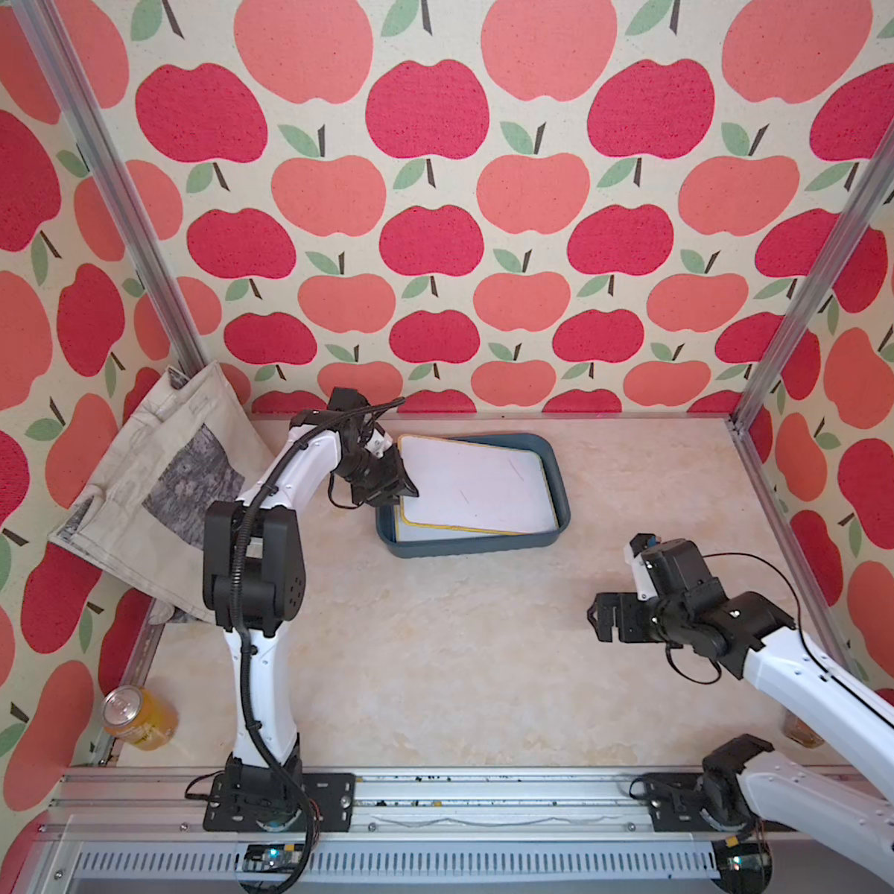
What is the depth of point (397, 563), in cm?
100.2
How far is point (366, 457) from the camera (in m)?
0.843
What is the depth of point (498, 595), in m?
0.962
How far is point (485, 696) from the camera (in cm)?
84.4
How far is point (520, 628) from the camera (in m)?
0.923
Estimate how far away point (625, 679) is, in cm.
86.8
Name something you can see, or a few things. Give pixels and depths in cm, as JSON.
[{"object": "orange drink can", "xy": [149, 720], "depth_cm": 74.1}, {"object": "beige printed tote bag", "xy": [201, 453], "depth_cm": 90.6}]
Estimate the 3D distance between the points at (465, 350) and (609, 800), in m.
0.830
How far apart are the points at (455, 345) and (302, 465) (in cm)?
58.3
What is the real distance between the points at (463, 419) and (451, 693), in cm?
60.4
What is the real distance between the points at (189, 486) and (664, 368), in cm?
96.5
